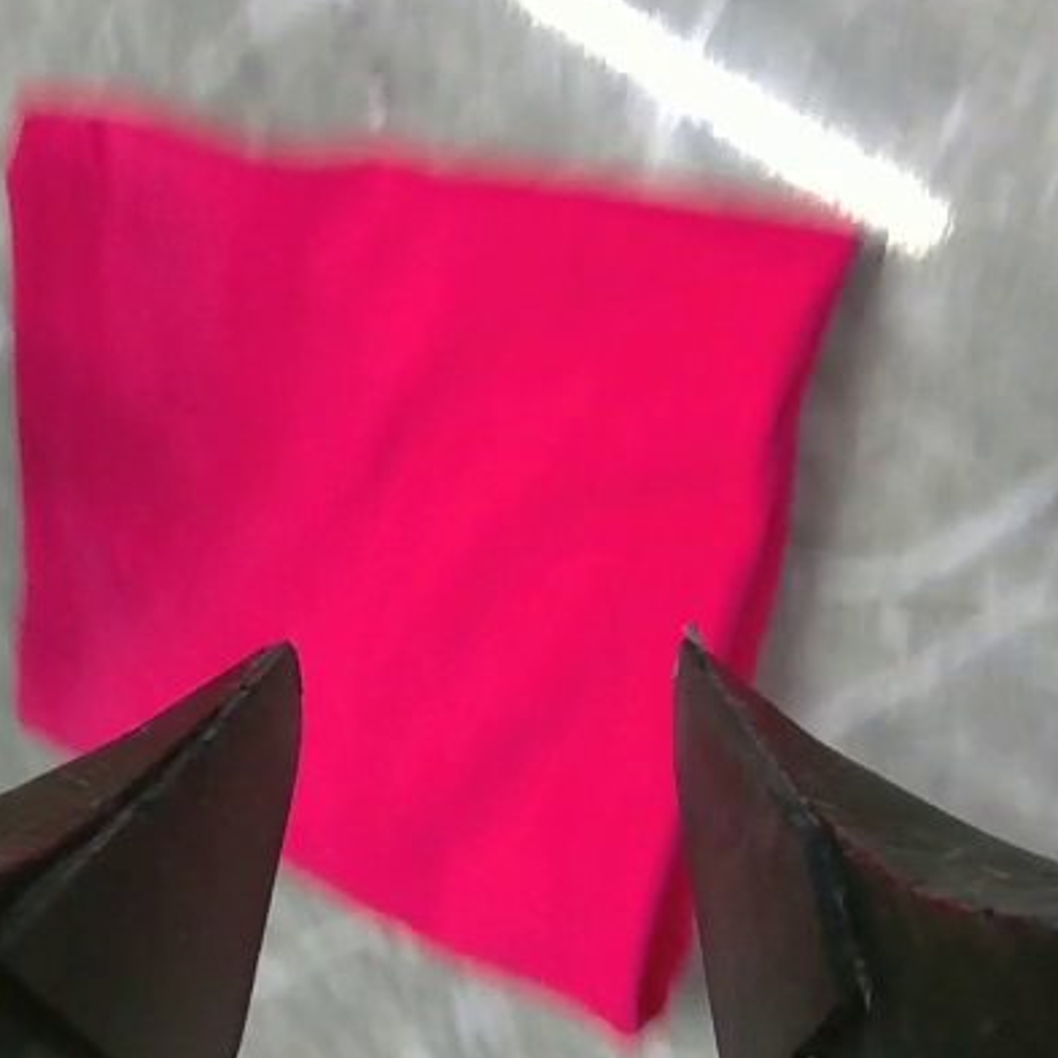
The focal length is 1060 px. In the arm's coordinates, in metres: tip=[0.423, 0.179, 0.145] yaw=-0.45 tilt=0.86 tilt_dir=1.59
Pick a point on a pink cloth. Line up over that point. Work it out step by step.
Pink cloth: pixel (448, 432)
Going straight down, the gripper lands at: (714, 566)
Offset right in the image ≈ -0.073 m
Offset up in the image ≈ 0.029 m
Image right, in the arm's axes = (cos(yaw), sin(yaw)) = (cos(-0.45), sin(-0.45)) = (0.900, -0.435)
Image up, in the arm's axes = (-sin(yaw), cos(yaw)) = (0.435, 0.900)
Move = offset right × image right + offset up × image up = -0.073 × (0.900, -0.435) + 0.029 × (0.435, 0.900) = (-0.053, 0.058) m
Goal = tip + move = (0.423, 0.179) + (-0.053, 0.058) = (0.370, 0.237) m
Distance to move = √((-0.053)² + 0.058²) = 0.079 m
Lined up before moving (within 0.02 m)? 0.079 ≥ 0.02, so no
